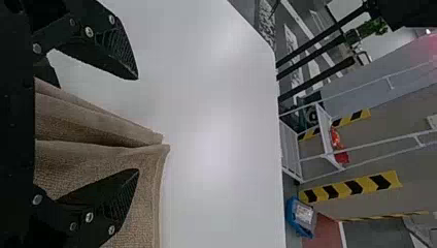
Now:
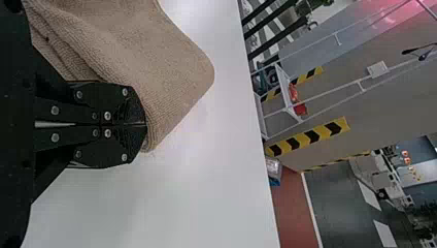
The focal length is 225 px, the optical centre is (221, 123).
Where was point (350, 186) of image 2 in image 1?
[401, 244]
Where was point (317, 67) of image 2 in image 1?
[364, 110]
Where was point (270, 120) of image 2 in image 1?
[307, 164]
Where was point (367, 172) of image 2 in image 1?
[424, 225]
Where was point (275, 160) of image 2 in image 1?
[309, 209]
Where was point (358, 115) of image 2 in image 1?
[413, 172]
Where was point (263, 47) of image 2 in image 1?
[305, 84]
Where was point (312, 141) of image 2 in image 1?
[354, 192]
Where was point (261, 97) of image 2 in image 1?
[298, 135]
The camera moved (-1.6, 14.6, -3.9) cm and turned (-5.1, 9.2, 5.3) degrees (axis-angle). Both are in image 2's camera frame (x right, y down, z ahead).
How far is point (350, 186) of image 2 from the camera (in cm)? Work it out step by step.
In image 1: (401, 244)
Lens distortion: small
With the camera's turn undone = (401, 244) rotated by (5.1, -9.2, -5.3) degrees = (351, 195)
Shift in y = 195 - 186 = 9 px, too small to triangulate
Depth by eye: about 486.0 cm
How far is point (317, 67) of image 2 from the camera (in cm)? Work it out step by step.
In image 1: (364, 110)
Lens distortion: small
With the camera's turn undone = (364, 110) rotated by (5.1, -9.2, -5.3) degrees = (316, 81)
Shift in y = 81 - 67 = 14 px
Pixels from centre = 81 - 123 = -42 px
Depth = (focal length * move down - pixels from centre * move ahead) / shift = (225 * 14.6 - (-42) * (-3.9)) / 14 = (3285 - 163.8) / 14 = 3121.2 / 14 = 222.9 cm
